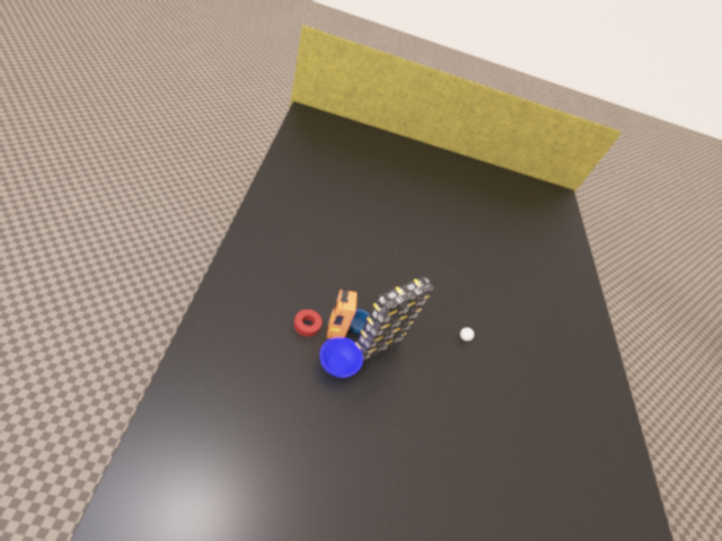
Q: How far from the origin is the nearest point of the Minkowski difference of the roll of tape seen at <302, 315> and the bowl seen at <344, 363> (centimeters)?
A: 4.6
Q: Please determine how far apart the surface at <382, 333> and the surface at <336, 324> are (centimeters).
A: 10.9
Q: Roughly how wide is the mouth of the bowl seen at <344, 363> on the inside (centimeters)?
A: 9.1
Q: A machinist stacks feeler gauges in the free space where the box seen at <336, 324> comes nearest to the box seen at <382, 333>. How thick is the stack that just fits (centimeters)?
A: 3.2
